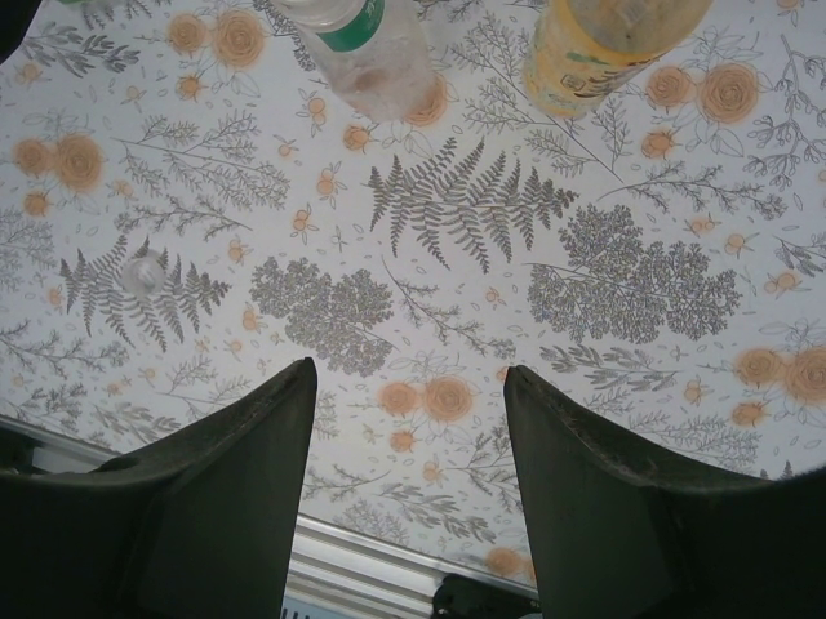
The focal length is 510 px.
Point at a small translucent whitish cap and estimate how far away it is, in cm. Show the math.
Position in the image: (142, 277)
Edges: (135, 260), (153, 292)
Size in the image = sqrt((153 - 135)**2 + (292 - 260)**2) = 37 px
Real size ~ 3.2 cm
Depth = focal length * real size / size in the image = 510 * 3.2 / 37 = 44.1 cm
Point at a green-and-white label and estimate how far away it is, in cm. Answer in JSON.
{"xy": [359, 31], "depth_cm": 22.1}
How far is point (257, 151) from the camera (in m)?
0.400
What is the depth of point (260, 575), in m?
0.096
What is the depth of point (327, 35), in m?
0.213
